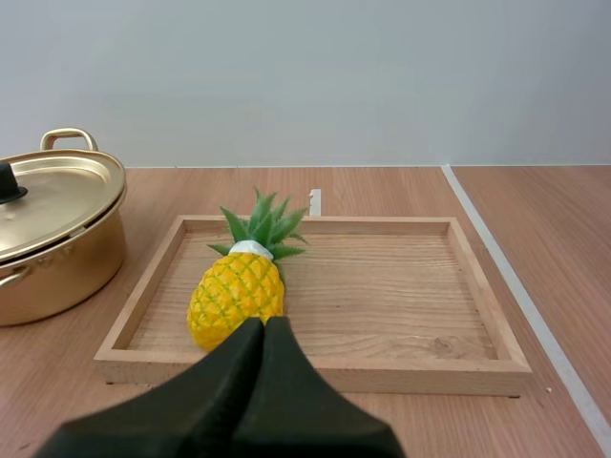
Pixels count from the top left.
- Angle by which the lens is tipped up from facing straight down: 54°
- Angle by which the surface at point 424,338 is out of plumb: 89°
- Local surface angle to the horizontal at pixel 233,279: 4°
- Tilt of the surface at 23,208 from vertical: 82°
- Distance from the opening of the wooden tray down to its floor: 16mm
